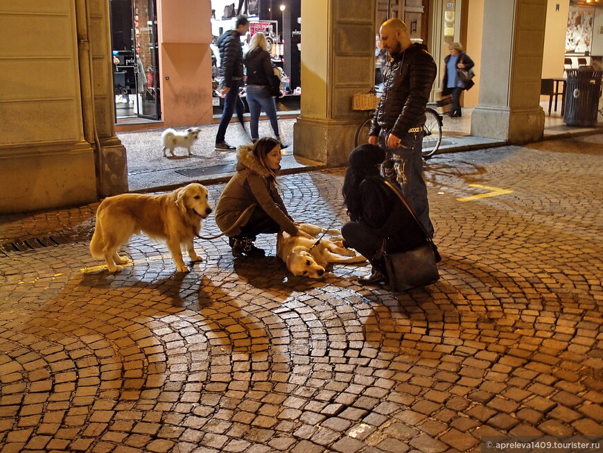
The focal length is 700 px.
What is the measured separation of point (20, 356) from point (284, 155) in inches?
290

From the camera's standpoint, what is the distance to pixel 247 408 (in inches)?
147

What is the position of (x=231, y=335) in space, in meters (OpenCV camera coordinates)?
(-0.47, 0.72, 4.66)

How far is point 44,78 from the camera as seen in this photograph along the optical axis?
25.1ft

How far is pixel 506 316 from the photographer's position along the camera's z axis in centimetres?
491

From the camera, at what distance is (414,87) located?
6.00 meters

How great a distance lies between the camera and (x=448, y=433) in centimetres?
345

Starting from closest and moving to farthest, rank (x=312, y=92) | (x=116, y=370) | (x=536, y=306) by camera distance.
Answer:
(x=116, y=370)
(x=536, y=306)
(x=312, y=92)

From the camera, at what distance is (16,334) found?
4.71 metres

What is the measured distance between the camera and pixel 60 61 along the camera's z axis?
25.3 feet

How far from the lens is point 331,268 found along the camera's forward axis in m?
5.98

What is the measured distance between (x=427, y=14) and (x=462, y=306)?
15.6 m

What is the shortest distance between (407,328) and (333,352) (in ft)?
2.01

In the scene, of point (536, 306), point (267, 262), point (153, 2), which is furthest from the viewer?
point (153, 2)

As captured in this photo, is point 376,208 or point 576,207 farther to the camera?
point 576,207

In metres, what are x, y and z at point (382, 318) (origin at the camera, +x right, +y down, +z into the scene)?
(0.56, 0.64, 4.90)

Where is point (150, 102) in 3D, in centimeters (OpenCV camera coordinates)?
(-333, -274, 1549)

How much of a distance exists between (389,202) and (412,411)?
1.90 meters

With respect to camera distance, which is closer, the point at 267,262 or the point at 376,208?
the point at 376,208

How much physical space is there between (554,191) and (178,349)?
6.04 m

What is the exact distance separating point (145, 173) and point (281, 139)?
358 centimetres

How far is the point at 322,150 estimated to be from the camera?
1066cm
